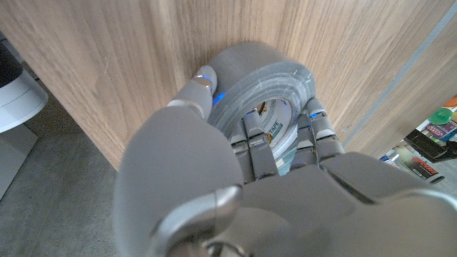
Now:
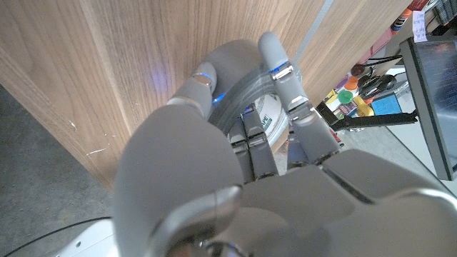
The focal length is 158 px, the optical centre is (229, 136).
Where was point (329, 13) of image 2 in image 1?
out of view
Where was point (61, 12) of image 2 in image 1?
[161, 90]
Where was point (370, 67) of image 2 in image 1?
out of view
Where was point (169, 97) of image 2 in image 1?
hidden
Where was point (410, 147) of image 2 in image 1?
out of view
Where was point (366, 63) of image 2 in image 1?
out of view
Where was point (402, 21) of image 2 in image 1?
out of view
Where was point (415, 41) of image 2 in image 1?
out of view
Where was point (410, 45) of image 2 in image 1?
out of view
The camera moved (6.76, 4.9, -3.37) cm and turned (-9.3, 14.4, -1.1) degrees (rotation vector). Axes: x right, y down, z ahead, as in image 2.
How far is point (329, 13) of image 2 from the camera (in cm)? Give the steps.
Same point in image 1: out of view, so can't triangulate
Depth by eye ≈ 29.6 cm
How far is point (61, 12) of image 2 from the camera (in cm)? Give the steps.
Same point in image 1: (161, 90)
Lens distortion: small, but non-square pixels can throw off triangulation
Depth by eye ≈ 16.1 cm
